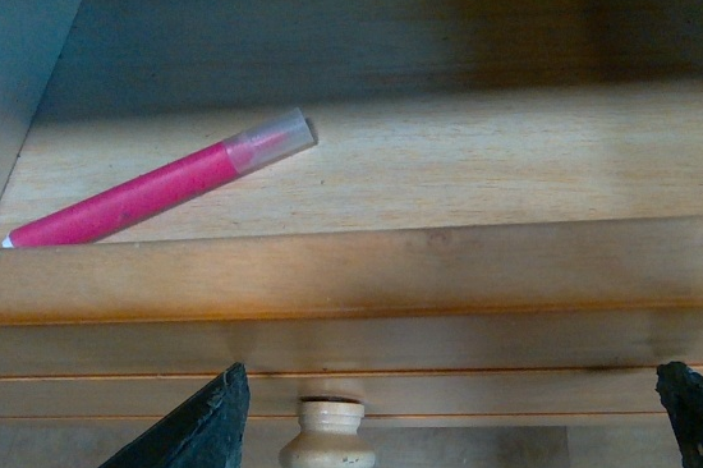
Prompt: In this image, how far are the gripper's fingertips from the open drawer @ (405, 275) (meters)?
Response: Approximately 0.03 meters.

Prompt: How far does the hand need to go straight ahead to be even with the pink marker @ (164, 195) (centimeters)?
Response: Something like 10 centimeters.

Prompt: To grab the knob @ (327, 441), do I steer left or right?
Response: Should be left.

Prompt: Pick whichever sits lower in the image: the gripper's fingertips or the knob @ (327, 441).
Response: In the image, the knob @ (327, 441) appears lower than the gripper's fingertips.

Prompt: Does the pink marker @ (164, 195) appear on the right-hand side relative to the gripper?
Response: no

